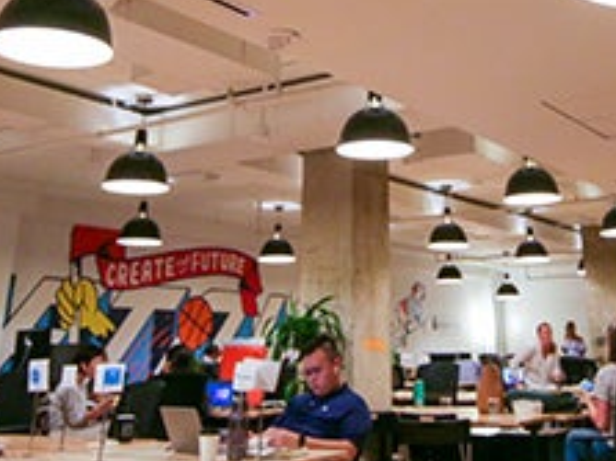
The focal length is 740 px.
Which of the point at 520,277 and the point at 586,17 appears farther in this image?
the point at 520,277

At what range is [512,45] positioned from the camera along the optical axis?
3789mm

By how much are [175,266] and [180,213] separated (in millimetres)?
788

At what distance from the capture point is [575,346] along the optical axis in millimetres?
11389

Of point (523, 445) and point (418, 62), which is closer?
point (418, 62)

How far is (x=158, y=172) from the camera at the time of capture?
210 inches

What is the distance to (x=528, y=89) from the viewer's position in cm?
439

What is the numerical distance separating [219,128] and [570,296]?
13.9 metres

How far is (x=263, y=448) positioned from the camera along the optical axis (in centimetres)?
360

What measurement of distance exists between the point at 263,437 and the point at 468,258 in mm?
13207

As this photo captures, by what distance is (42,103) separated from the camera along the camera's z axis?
21.5 ft

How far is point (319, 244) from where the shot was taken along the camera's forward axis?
741 cm

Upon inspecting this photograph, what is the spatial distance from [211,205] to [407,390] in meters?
3.86

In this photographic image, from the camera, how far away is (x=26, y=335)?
9.58 metres

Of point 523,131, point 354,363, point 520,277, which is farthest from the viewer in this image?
point 520,277

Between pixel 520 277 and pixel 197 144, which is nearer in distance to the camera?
pixel 197 144

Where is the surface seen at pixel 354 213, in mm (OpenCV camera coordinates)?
(535, -142, 7269)

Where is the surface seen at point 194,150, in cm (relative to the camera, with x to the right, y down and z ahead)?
(-98, -73, 725)

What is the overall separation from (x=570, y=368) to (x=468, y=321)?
913 centimetres

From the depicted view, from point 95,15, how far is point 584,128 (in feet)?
11.5

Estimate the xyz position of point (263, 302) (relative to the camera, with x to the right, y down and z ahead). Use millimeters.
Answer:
(-608, 1251, 12672)

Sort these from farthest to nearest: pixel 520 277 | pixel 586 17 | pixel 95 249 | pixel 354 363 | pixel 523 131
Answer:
pixel 520 277
pixel 95 249
pixel 354 363
pixel 523 131
pixel 586 17

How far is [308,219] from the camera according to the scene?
24.7ft
